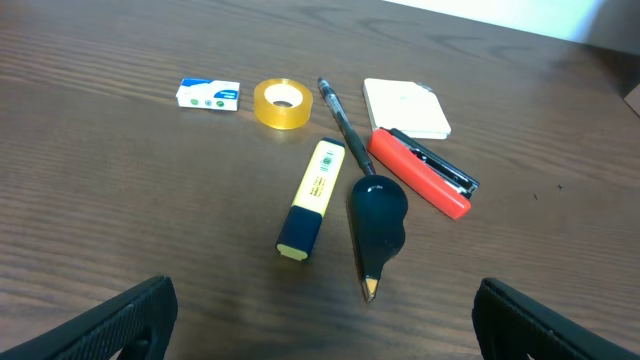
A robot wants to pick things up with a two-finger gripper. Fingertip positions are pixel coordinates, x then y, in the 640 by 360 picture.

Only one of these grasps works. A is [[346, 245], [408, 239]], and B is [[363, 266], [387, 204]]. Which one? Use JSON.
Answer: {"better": "A", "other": "too_narrow"}

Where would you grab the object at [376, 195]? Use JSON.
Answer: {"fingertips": [[340, 236], [415, 236]]}

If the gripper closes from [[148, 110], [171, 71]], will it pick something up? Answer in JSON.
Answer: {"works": false, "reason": "misses"}

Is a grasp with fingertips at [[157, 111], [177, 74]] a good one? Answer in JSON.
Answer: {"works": false, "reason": "misses"}

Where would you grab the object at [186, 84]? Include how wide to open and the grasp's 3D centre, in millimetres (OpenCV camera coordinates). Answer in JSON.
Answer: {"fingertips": [[194, 123], [226, 78]], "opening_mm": 72, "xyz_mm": [-104, -77, 306]}

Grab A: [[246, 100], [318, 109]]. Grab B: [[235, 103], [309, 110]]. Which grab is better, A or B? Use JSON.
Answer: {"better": "A", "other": "blocked"}

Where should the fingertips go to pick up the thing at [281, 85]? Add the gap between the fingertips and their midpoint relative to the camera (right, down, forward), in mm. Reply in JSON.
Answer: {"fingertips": [[247, 102], [316, 114]], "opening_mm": 68, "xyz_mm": [-39, -70, 313]}

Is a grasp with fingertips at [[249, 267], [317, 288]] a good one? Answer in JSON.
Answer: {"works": false, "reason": "misses"}

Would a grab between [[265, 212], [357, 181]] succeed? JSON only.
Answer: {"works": false, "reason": "blocked"}

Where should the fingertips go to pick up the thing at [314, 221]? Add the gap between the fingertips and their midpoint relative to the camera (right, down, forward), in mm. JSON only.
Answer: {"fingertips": [[286, 186], [342, 205]], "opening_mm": 46, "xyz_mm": [-6, 12, 257]}

